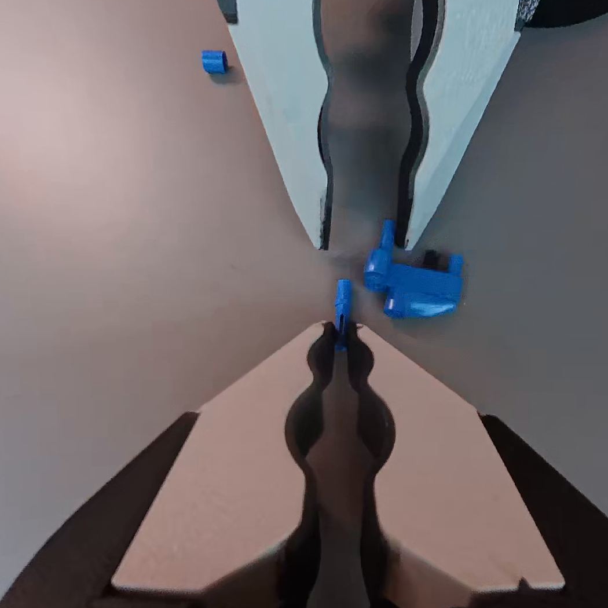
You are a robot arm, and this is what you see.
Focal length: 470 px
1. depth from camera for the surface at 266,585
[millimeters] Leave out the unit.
63
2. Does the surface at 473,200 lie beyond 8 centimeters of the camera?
Yes
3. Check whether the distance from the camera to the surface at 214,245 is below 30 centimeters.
Yes
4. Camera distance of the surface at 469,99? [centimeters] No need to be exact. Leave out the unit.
13
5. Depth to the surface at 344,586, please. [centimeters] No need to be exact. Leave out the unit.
13
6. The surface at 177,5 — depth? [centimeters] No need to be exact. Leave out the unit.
22
